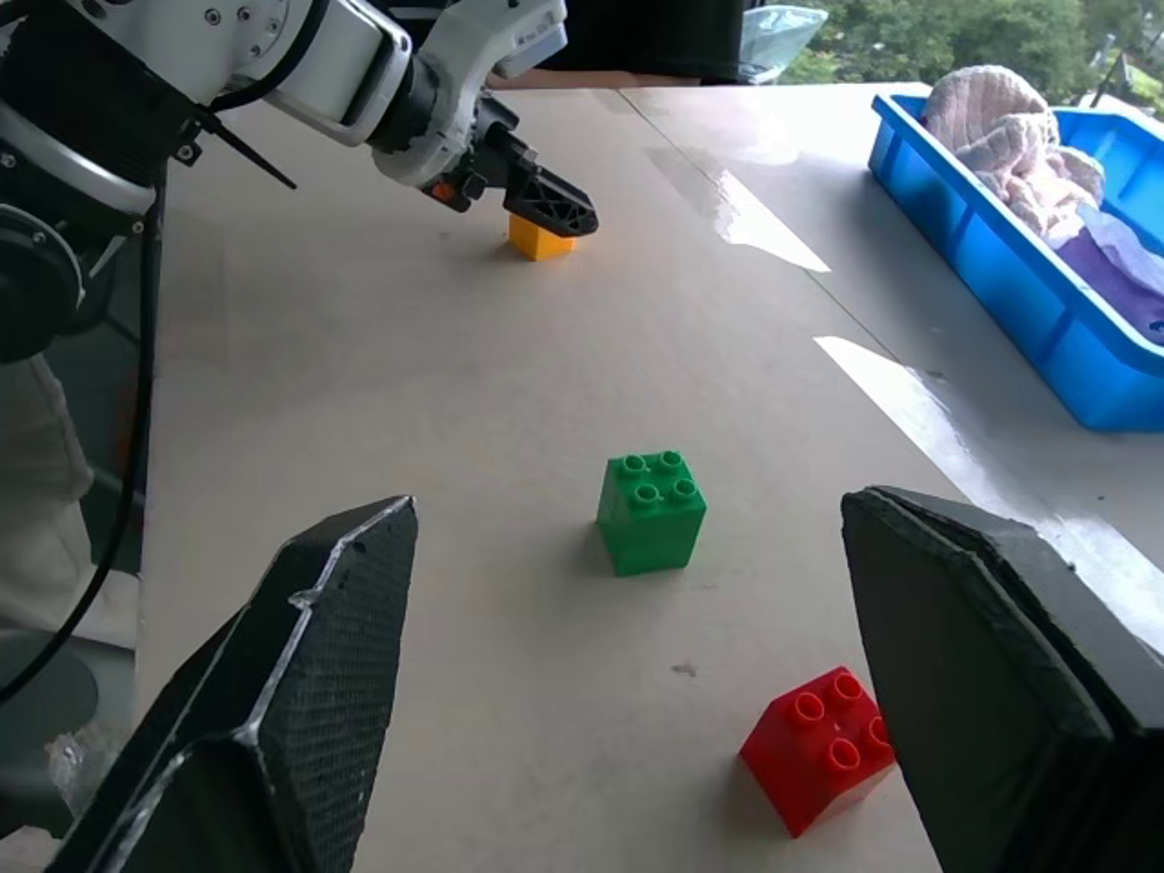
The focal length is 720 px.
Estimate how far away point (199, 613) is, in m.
0.243
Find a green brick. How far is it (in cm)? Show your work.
Location: (652, 504)
Opposite edges: (643, 455), (659, 568)
Apparent span = √((659 - 643)² + (568 - 455)²) = 114 px
Real span ≈ 4.4 cm
Depth = focal length · real span / apparent span = 720 · 4.4 / 114 = 27.8 cm
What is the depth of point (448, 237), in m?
0.433
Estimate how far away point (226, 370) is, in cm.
33.0
